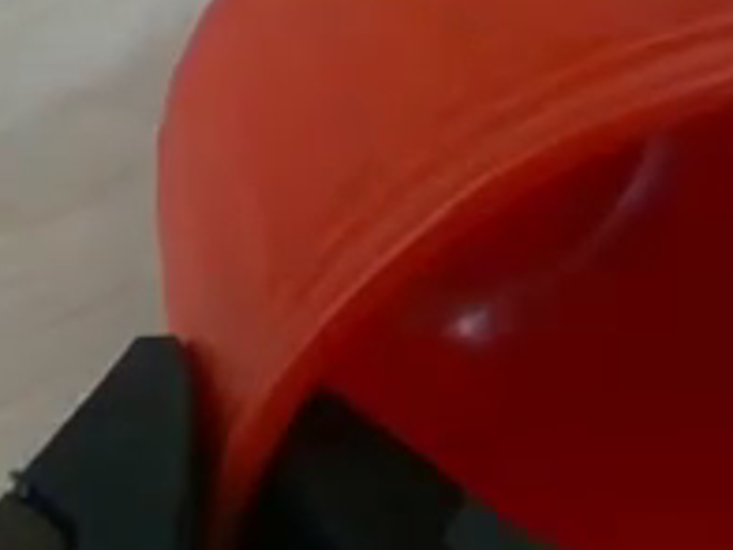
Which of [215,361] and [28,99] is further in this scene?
[28,99]

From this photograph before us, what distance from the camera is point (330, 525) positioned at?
0.073 meters

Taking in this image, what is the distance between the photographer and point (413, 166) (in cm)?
9.0

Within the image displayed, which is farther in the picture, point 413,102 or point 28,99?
point 28,99

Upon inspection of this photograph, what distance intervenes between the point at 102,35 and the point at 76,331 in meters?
0.053

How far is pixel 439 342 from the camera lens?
0.531 feet

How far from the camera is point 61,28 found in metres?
0.206

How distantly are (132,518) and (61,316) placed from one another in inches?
5.77

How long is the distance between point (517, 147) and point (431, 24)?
2.4cm

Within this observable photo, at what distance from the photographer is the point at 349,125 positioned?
9.9 cm

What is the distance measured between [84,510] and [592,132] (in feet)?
0.138

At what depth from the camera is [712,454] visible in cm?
15.2

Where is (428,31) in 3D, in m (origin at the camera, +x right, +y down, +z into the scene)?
(0.005, -0.021, 0.105)

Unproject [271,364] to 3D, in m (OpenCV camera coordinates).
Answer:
(-0.007, 0.006, 0.085)

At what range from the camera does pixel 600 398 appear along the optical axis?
15.8 centimetres

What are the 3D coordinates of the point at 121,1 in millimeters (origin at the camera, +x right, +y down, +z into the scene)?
(-43, -48, 208)

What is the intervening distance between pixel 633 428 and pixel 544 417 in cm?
1.0

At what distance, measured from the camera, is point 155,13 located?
8.23 inches

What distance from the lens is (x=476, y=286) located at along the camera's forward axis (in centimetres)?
16.6
